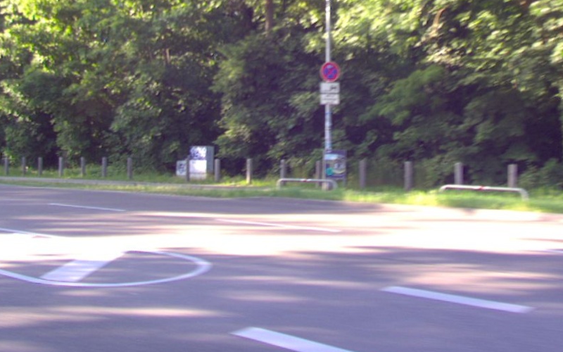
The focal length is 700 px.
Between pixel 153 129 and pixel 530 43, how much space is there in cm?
1618

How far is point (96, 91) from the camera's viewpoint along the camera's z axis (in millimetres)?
30138

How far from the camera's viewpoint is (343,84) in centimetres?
2369

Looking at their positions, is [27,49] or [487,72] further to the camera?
[27,49]

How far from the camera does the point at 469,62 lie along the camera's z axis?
20618 mm

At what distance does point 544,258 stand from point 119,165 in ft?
91.9

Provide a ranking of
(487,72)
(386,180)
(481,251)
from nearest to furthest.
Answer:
1. (481,251)
2. (386,180)
3. (487,72)

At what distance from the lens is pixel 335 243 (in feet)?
33.7

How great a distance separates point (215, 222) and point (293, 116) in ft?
42.2

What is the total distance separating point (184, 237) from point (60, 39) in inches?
1029

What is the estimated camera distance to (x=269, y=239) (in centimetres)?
1085

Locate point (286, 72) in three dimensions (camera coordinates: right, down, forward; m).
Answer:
(0.23, -3.79, 26.35)

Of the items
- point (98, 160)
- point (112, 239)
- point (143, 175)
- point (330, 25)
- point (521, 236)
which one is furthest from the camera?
point (98, 160)

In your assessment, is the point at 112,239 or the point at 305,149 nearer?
the point at 112,239

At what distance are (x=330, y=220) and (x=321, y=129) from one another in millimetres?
12547

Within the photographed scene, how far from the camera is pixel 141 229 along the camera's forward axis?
489 inches

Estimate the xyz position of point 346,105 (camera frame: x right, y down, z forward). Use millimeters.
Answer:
(2141, -2264, 22850)

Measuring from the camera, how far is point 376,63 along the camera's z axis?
24760mm

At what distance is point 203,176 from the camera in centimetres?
2890

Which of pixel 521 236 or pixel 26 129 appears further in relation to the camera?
pixel 26 129

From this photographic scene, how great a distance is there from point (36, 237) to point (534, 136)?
627 inches

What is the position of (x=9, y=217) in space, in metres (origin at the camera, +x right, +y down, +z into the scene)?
(-5.60, 0.82, 14.91)

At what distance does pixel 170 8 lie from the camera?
99.3 feet
